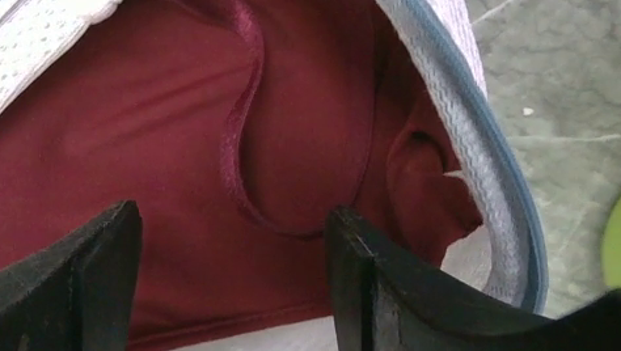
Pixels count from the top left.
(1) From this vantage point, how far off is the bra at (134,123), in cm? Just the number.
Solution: 18.0
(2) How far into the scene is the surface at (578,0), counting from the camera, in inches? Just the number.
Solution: 9.8
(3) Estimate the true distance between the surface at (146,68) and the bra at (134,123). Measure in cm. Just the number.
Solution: 1.8
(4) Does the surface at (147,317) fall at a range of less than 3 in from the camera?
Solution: No.
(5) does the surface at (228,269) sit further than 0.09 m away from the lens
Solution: Yes.
